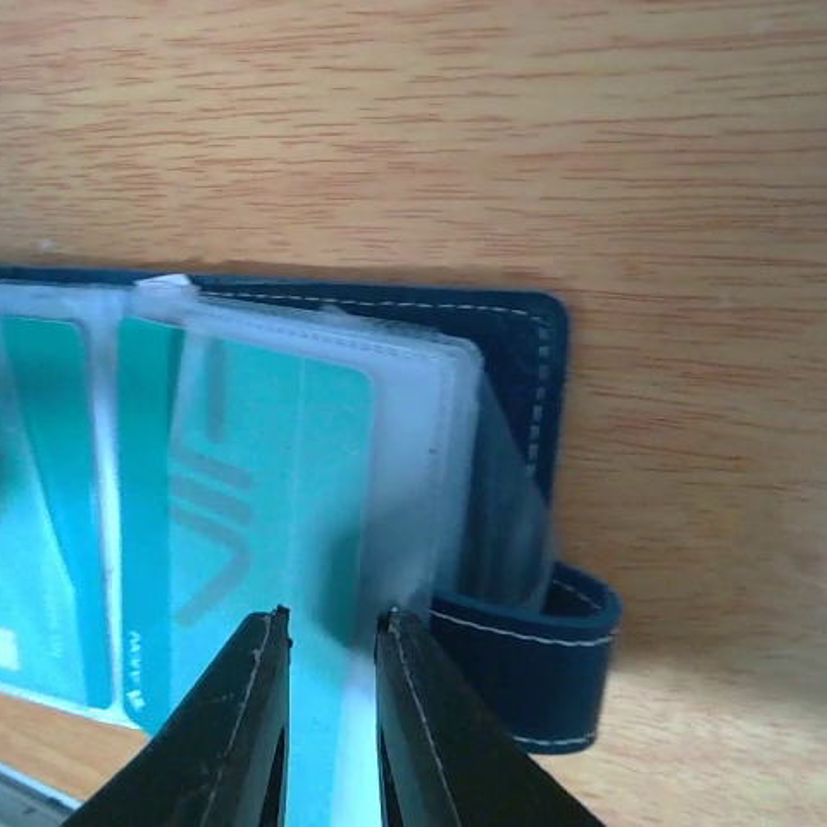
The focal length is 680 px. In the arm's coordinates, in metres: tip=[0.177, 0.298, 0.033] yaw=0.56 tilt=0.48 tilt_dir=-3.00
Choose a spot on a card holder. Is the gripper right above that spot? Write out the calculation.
Card holder: pixel (533, 659)
Where the gripper would land: (359, 614)
Offset right in the picture ~ 0.026 m
Offset up in the picture ~ 0.000 m
Picture right, in the arm's axes = (cos(yaw), sin(yaw)) = (cos(0.56), sin(0.56)) = (0.847, 0.531)
Picture up, in the arm's axes = (-sin(yaw), cos(yaw)) = (-0.531, 0.847)
Move = offset right * picture right + offset up * picture up = 0.026 * (0.847, 0.531) + 0.000 * (-0.531, 0.847) = (0.022, 0.014) m
Goal = tip + move = (0.177, 0.298) + (0.022, 0.014) = (0.199, 0.312) m
Distance to move = sqrt(0.022**2 + 0.014**2) = 0.026 m
Lined up (within 0.02 m)? 0.026 >= 0.02, so no
